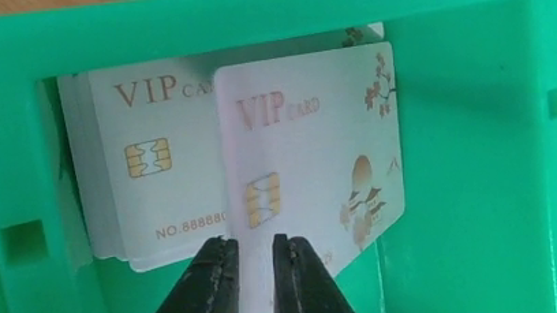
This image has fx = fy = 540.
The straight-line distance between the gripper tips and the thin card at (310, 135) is 4 cm.
